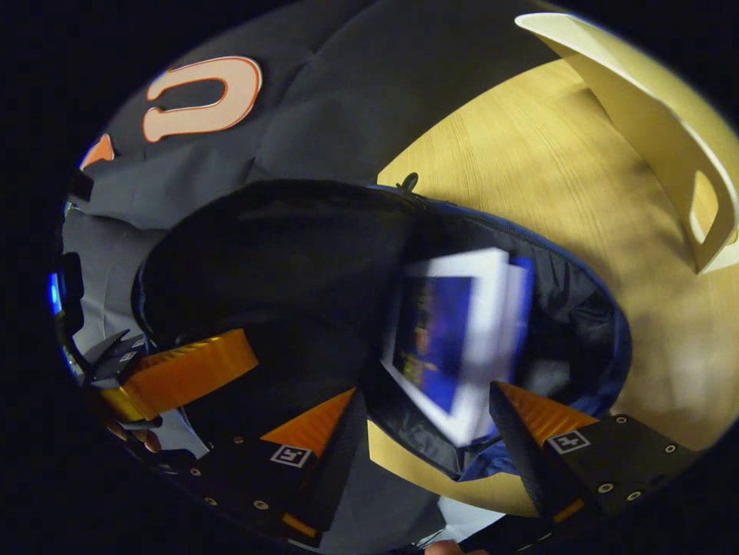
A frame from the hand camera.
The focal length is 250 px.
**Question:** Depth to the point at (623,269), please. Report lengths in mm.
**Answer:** Around 130 millimeters

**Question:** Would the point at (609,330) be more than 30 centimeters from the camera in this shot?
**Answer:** No

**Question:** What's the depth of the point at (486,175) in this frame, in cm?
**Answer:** Around 30.1 centimeters

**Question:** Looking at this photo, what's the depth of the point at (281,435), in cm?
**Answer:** Around 8.4 centimeters

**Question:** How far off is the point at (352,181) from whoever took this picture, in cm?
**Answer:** Around 62.2 centimeters

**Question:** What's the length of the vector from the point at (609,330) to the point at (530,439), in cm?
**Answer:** Around 13.9 centimeters

